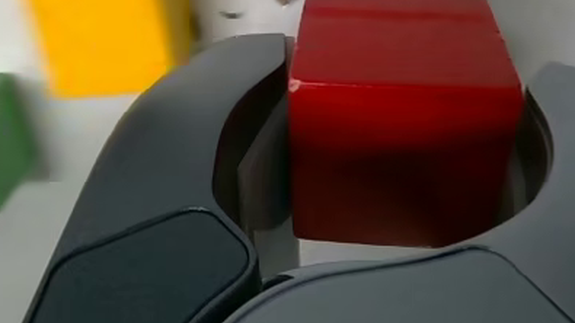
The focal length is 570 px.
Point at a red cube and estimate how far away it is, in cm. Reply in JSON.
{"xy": [402, 117], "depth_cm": 9.6}
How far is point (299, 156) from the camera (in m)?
0.103
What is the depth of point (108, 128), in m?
0.229
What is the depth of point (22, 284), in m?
0.273
